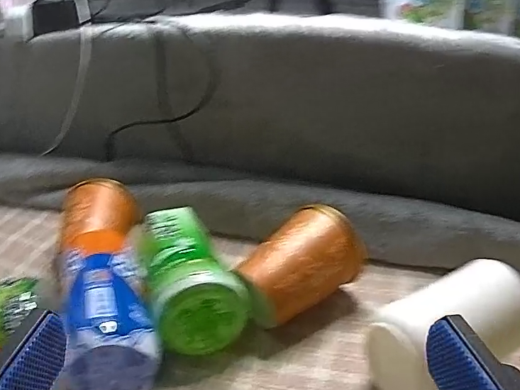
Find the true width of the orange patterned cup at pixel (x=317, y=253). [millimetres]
Somewhere near 62 mm.
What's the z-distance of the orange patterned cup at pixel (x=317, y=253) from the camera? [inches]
Roughly 12.2 in.
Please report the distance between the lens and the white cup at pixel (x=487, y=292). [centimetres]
Roughly 23.3 cm.
